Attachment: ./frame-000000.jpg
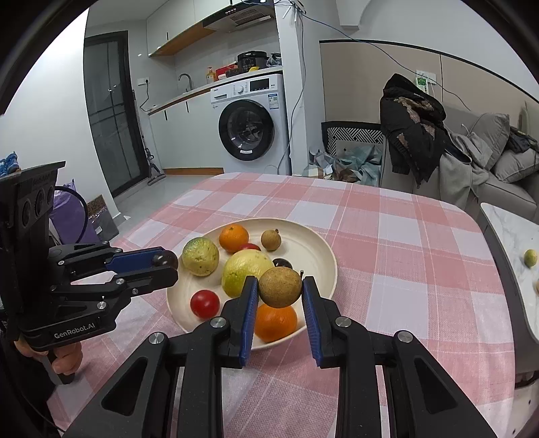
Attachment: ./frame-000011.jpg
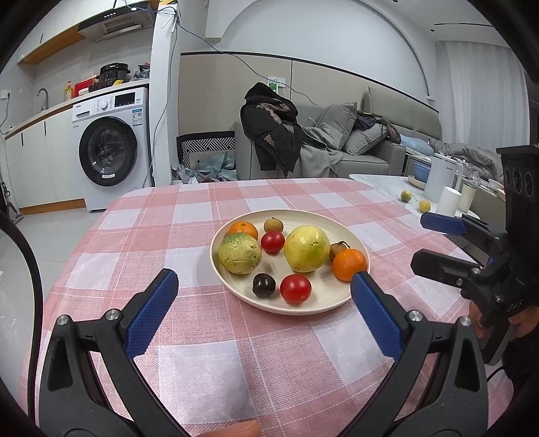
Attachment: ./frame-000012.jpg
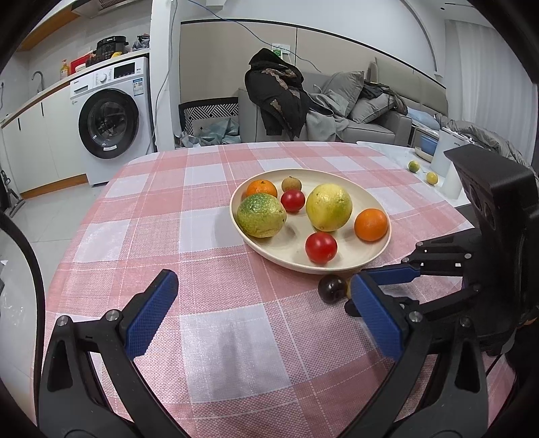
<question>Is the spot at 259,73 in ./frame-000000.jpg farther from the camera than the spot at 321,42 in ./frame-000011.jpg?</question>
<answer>no</answer>
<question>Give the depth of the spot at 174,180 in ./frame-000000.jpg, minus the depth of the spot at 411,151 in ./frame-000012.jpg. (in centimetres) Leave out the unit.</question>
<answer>107.2</answer>
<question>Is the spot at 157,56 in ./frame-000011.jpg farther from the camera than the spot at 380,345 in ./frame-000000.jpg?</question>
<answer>yes</answer>
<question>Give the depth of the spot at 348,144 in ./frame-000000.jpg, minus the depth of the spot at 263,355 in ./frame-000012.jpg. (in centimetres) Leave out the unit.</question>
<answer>146.1</answer>
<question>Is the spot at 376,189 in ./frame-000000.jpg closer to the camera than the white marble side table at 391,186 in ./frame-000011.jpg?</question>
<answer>yes</answer>
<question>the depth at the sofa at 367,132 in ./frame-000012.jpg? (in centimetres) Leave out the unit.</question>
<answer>126.4</answer>
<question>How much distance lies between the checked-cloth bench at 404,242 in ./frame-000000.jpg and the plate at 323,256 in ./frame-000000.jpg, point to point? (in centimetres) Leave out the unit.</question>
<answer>12.9</answer>
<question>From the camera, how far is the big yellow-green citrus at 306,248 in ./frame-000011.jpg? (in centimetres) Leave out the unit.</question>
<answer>21.4</answer>
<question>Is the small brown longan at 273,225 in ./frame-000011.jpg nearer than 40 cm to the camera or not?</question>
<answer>yes</answer>
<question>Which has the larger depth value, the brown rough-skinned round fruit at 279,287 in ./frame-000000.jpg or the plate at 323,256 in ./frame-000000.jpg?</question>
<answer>plate</answer>
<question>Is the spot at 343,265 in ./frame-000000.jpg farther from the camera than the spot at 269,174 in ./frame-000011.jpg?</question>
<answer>no</answer>
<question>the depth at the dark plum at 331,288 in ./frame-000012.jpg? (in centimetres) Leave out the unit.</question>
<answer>16.0</answer>
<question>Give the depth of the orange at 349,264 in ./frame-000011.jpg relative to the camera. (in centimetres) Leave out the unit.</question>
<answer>21.3</answer>
